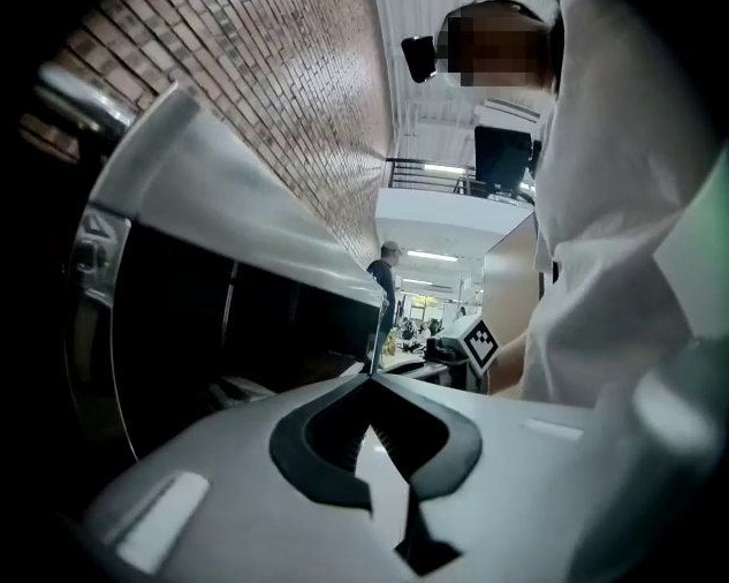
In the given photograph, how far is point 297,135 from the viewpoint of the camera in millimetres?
665

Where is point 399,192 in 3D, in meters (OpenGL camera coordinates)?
(0.558, 1.597, -2.558)

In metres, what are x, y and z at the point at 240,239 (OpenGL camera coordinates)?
(-0.087, 0.036, -0.104)

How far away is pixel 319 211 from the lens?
1051mm

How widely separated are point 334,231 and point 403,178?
2357 mm

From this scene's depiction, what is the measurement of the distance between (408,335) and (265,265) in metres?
4.91

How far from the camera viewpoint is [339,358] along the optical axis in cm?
65.5

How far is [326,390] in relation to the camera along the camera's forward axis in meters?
0.08

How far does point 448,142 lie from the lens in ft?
10.66

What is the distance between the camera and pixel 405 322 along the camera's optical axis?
4.75m

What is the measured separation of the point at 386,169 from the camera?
9.187 feet

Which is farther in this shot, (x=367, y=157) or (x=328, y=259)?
(x=367, y=157)

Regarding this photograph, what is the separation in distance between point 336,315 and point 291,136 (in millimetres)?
898

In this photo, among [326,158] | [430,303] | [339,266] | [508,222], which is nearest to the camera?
[339,266]

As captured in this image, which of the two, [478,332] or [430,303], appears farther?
[430,303]

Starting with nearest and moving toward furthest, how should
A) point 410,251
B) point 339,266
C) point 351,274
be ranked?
1. point 339,266
2. point 351,274
3. point 410,251

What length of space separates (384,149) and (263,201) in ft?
11.28

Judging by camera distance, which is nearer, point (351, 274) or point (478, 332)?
point (478, 332)

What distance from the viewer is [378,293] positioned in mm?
627

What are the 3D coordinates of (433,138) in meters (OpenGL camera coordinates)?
(1.683, 3.731, -3.248)

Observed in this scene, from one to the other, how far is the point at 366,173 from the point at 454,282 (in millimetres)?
3653

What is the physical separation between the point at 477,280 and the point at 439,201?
152.3cm

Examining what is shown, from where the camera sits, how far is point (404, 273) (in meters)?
4.62
